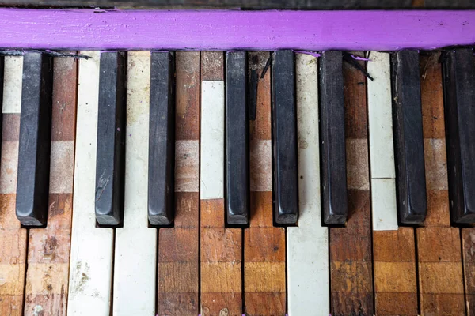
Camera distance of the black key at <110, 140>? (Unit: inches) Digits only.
14.4
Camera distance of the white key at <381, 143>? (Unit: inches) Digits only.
14.8
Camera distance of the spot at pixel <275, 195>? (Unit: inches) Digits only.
14.6
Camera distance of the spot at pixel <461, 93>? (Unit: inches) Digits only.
14.6
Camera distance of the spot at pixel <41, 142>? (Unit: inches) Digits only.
14.6
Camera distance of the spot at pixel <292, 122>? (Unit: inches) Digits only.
14.6
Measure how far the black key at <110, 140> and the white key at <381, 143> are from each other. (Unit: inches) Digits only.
5.8
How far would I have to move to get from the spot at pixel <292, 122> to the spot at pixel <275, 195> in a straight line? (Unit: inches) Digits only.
1.6
